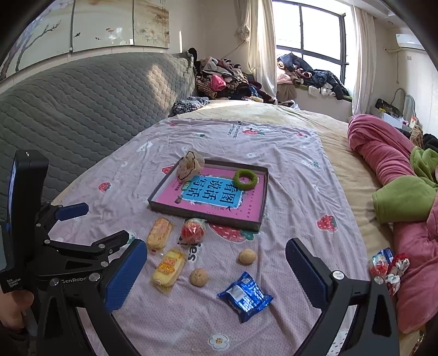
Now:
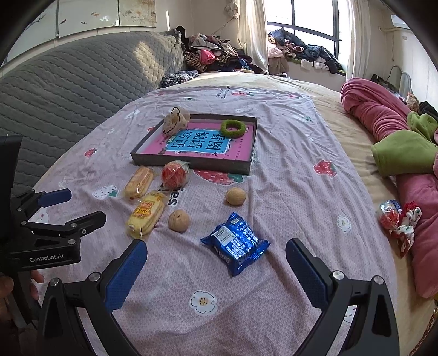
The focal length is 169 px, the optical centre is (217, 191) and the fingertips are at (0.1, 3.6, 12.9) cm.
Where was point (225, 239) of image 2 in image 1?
[238, 296]
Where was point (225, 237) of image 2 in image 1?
[238, 294]
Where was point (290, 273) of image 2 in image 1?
[286, 322]
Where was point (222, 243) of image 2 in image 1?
[236, 299]
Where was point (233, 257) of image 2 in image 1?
[244, 310]
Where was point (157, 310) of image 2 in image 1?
[182, 347]
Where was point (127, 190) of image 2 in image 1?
[149, 242]
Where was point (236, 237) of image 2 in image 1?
[246, 295]
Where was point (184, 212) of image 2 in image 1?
[204, 270]
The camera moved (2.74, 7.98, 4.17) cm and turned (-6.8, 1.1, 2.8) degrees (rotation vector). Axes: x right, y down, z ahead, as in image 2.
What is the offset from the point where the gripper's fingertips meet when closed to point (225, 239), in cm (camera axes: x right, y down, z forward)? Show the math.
Match in image 1: (238, 296)
Lens distortion: too large to triangulate
Depth by eye ≈ 21.7 cm
Right of the camera ≈ 1.1 cm
Down from the camera ≈ 6.3 cm
From the fingertips = (right, down, depth) - fingertips = (1.1, 6.3, 21.7) - (0.1, 3.6, 12.9) = (1.0, 2.7, 8.8) cm
Between the fingers? no
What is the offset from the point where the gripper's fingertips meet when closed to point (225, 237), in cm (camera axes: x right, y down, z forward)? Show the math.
Match in image 1: (238, 294)
Lens distortion: too large to triangulate
Depth by eye ≈ 21.9 cm
Right of the camera ≈ 1.1 cm
Down from the camera ≈ 6.1 cm
From the fingertips = (right, down, depth) - fingertips = (1.1, 6.1, 21.9) - (0.1, 3.6, 12.9) = (1.0, 2.5, 9.0) cm
Between the fingers? no
